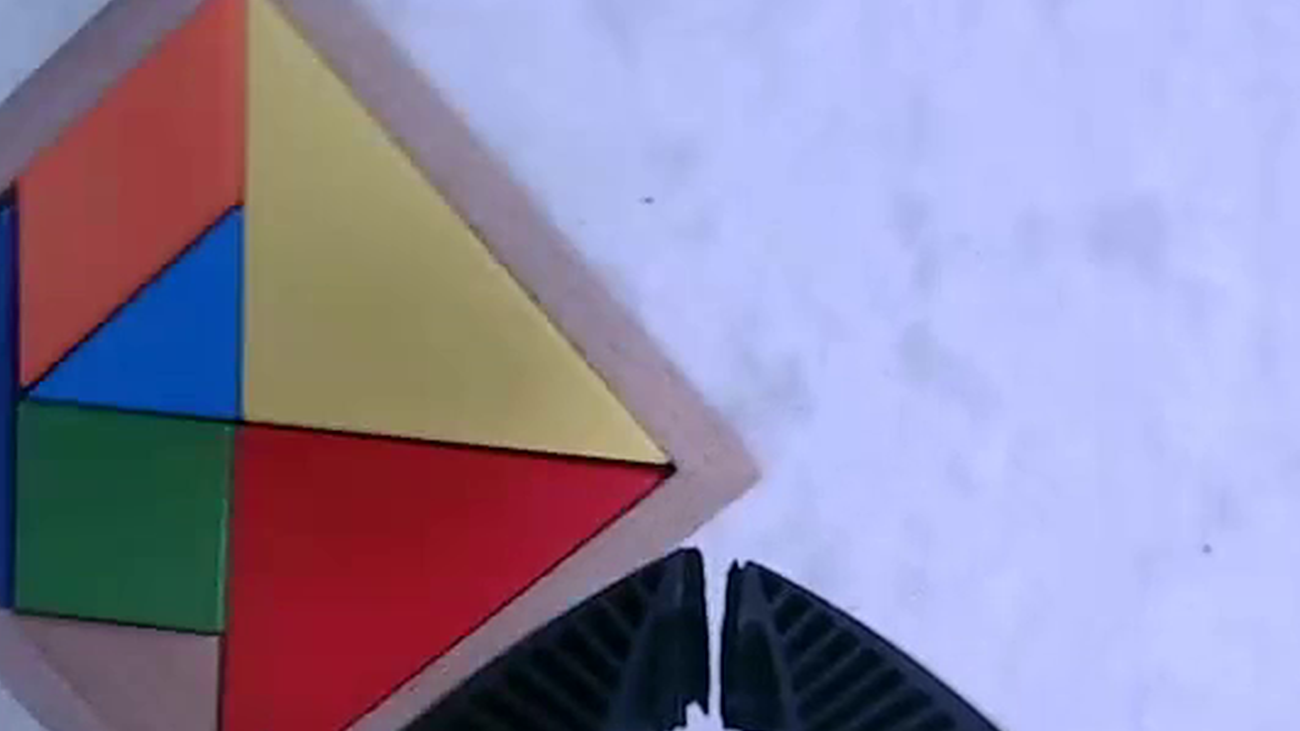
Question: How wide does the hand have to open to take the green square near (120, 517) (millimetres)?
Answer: 33 mm.

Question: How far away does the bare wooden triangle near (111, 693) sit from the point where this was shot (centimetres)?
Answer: 18.0 cm.

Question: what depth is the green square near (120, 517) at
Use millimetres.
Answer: 175 mm.

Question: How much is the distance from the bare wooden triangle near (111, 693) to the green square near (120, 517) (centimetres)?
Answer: 3.0 cm.

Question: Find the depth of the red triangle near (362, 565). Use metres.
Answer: 0.177 m.

